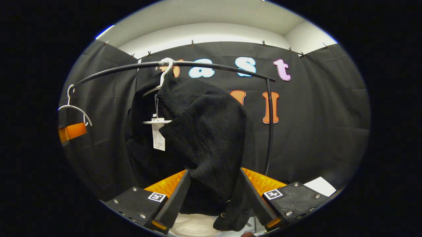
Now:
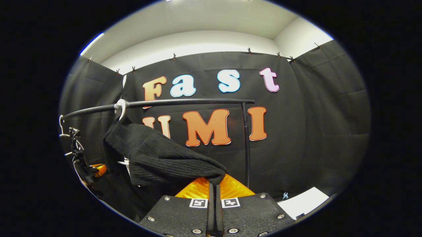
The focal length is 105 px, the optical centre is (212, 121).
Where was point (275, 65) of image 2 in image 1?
[287, 58]
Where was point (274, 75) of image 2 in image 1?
[286, 66]
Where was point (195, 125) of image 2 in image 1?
hidden
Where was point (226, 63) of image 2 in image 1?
[243, 51]
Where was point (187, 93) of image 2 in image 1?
[205, 75]
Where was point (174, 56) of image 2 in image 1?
[192, 42]
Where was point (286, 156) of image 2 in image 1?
[295, 142]
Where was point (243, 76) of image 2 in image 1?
[258, 64]
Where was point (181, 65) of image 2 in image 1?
[199, 50]
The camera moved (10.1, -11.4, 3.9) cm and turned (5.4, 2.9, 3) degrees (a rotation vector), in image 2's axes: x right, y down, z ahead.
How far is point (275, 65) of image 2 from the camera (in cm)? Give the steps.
Same point in image 1: (287, 58)
Lens distortion: too large to triangulate
Depth by eye ~ 85.6 cm
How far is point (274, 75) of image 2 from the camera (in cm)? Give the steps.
Same point in image 1: (286, 66)
Lens distortion: too large to triangulate
Depth by eye ~ 85.0 cm
